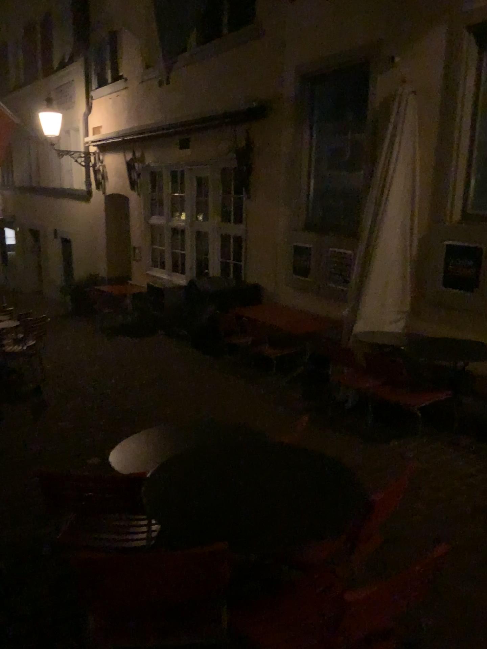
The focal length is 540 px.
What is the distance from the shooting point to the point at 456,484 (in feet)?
11.4

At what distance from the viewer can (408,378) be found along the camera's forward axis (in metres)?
4.63

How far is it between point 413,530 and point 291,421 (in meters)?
1.76

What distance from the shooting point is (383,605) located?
1.45 metres

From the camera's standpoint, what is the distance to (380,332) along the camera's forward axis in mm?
4996

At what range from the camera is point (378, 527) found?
196 centimetres

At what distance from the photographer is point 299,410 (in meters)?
4.91

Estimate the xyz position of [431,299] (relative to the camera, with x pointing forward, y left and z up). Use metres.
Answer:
(4.89, -1.70, 0.16)

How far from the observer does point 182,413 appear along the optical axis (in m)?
4.99

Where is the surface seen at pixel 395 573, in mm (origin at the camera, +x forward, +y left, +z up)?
(2594, -733, -1224)

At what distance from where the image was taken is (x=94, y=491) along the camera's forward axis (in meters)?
2.09

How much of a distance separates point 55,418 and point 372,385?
2815mm

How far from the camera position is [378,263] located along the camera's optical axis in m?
4.94

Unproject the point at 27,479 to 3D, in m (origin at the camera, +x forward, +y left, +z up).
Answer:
(3.61, 1.43, -1.08)
